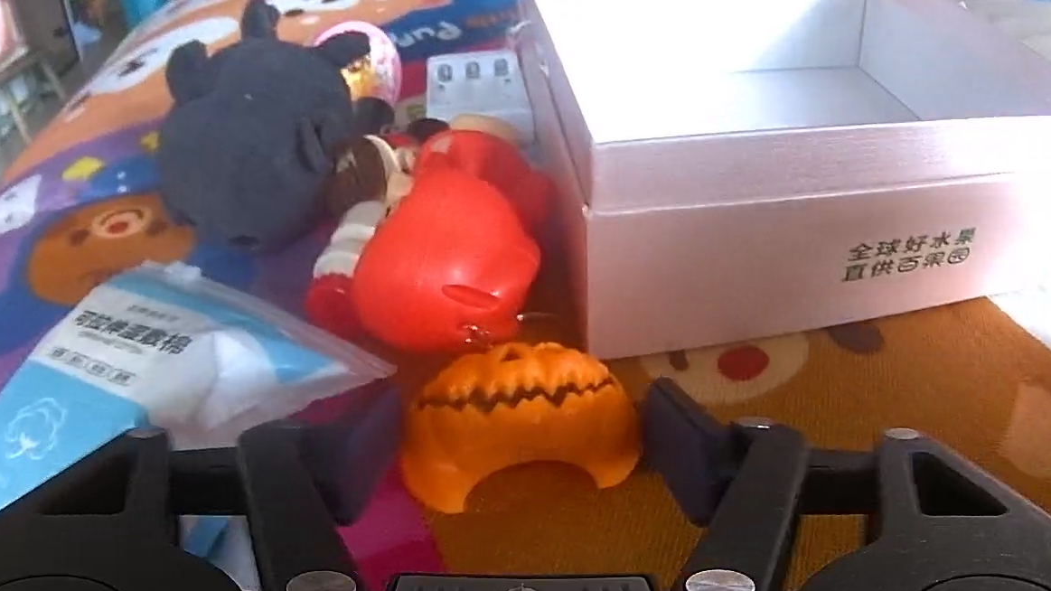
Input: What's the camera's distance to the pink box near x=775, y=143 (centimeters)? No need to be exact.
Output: 15 centimetres
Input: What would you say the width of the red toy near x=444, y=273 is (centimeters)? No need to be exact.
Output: 4 centimetres
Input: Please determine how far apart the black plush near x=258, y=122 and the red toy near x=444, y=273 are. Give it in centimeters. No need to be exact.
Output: 10 centimetres
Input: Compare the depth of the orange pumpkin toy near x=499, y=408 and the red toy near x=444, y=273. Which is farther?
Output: the red toy
